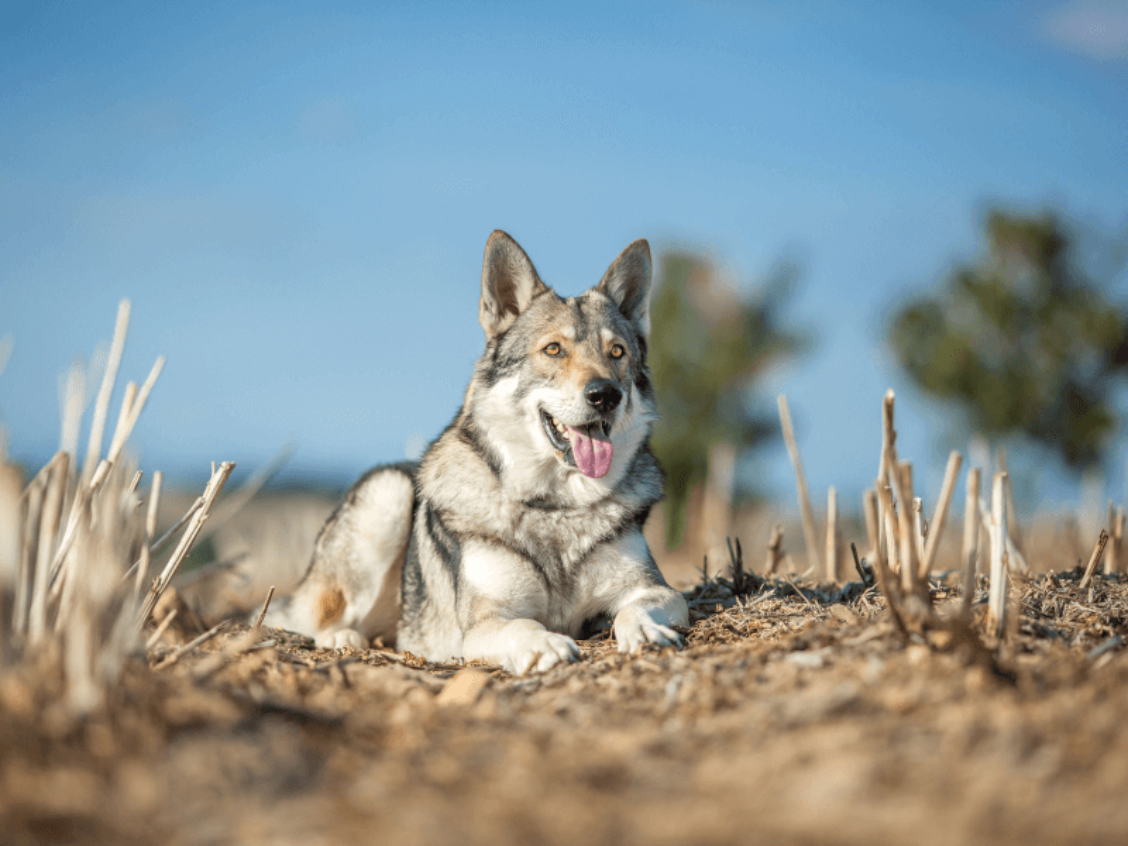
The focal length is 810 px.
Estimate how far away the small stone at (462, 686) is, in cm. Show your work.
Edges: (437, 703), (490, 675)
Real size ~ 25.3 cm
Size in the image = sqrt((490 - 437)**2 + (703 - 675)**2) = 60 px
Depth = focal length * real size / size in the image = 810 * 25.3 / 60 = 341.6 cm
